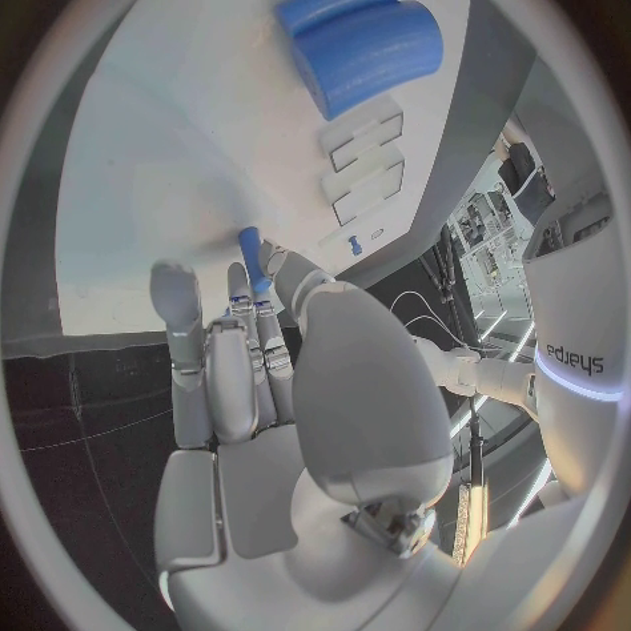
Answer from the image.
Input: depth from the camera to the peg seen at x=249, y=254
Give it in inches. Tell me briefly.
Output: Maybe 4.7 inches.
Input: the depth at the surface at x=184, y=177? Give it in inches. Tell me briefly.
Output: 2.9 inches.
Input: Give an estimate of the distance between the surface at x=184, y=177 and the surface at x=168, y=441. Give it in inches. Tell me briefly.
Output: Straight line: 29.3 inches.
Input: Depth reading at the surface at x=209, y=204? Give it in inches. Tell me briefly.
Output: About 3.9 inches.
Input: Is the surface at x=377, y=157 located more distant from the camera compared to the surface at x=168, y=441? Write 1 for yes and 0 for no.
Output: 0
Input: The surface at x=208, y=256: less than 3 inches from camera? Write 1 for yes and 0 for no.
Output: 0
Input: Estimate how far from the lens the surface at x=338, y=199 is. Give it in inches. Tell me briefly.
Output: About 4.9 inches from the camera.
